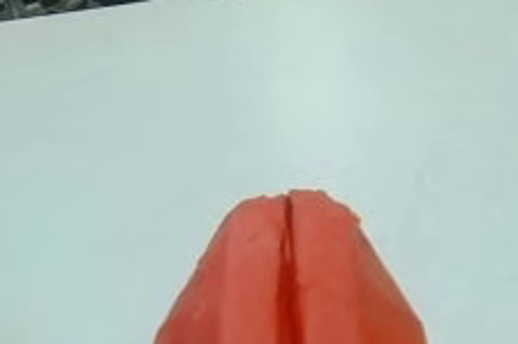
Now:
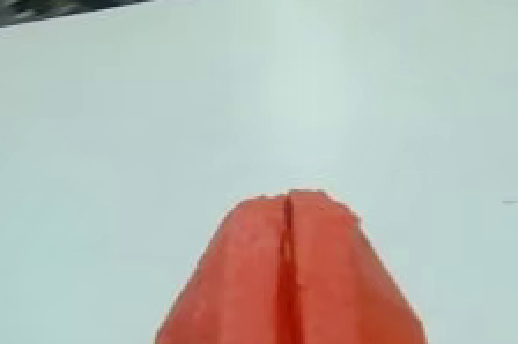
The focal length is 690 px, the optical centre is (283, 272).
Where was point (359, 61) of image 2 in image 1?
[369, 67]
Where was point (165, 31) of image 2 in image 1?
[174, 29]
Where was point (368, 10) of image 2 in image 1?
[379, 15]
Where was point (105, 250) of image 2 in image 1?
[111, 250]
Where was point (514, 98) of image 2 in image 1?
out of view
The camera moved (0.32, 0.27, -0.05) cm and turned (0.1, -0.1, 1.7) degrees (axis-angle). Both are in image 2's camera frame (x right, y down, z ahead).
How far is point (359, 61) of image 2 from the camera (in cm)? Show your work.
In image 1: (369, 67)
Lens distortion: small
Without the rotation = (369, 67) rotated by (-0.1, 0.1, -1.7) degrees = (364, 66)
Parallax in x = 364 - 359 = 5 px, too small to triangulate
Depth ~ 42.9 cm
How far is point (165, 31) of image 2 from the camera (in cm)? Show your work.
In image 1: (174, 29)
Lens distortion: small
Without the rotation = (174, 29) rotated by (-0.1, 0.1, -1.7) degrees = (168, 34)
Parallax in x = 168 - 165 = 3 px, too small to triangulate
Depth ~ 59.1 cm
